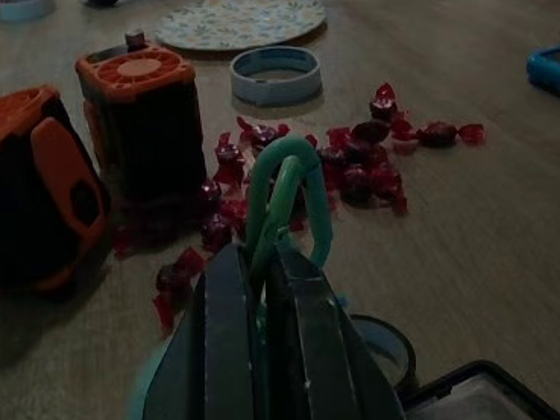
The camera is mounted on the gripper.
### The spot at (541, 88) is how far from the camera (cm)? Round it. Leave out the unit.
49

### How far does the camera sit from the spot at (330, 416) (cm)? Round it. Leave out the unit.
7

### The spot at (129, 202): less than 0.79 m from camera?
yes

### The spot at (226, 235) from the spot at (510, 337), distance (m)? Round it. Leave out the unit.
0.15

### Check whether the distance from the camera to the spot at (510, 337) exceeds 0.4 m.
no

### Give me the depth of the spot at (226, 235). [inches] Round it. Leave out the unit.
14

